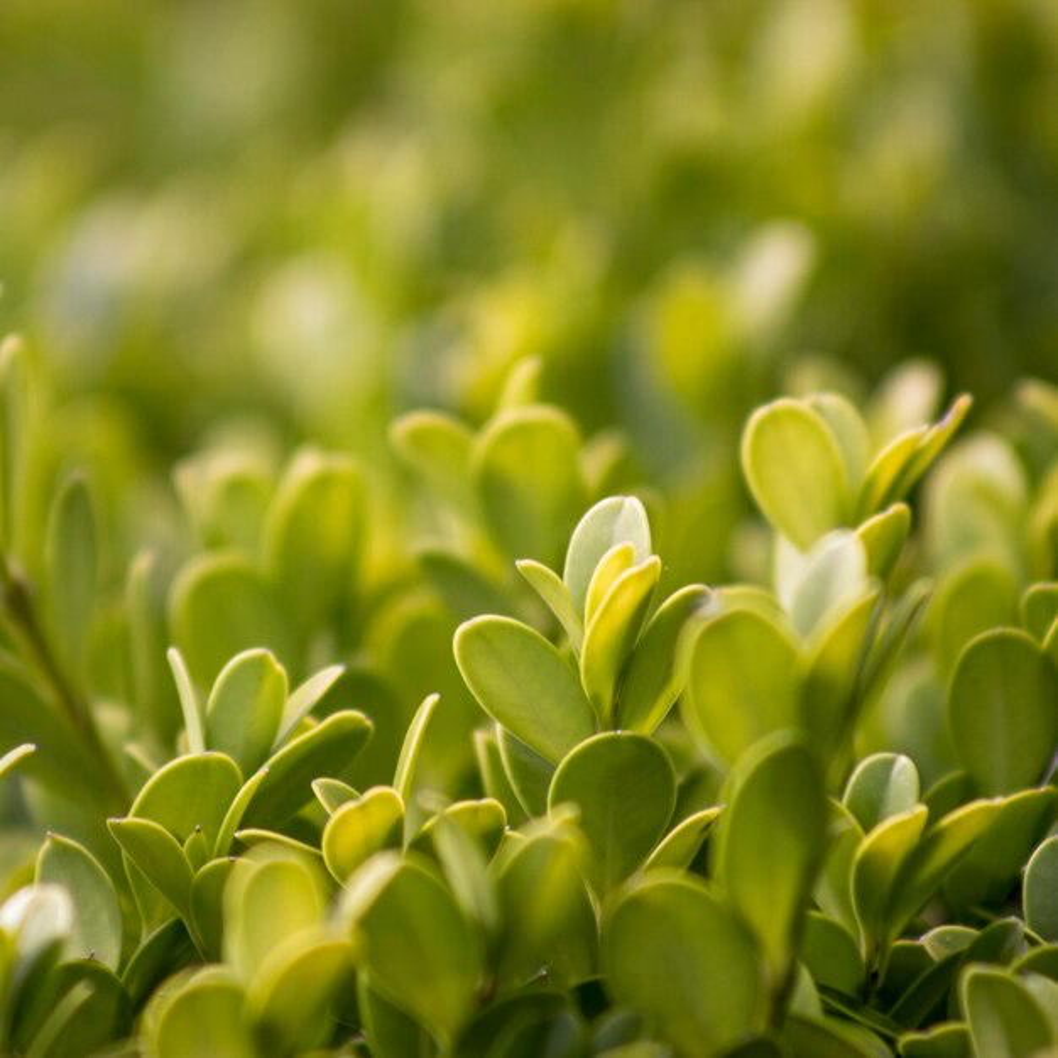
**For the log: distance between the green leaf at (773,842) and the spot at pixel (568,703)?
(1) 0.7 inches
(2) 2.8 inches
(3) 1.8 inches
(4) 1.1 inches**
4

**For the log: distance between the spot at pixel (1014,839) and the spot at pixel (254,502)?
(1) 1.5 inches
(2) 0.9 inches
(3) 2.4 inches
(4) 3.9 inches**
4

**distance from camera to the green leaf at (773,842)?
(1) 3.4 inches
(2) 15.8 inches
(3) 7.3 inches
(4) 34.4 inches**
3

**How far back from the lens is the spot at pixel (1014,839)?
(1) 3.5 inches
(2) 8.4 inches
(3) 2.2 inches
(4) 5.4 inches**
2

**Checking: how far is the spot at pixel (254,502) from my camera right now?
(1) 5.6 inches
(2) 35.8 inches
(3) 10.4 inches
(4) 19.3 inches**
3

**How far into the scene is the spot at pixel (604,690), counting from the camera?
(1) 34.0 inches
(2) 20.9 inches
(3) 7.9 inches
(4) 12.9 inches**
3

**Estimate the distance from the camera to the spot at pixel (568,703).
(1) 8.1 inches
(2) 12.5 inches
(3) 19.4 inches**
1

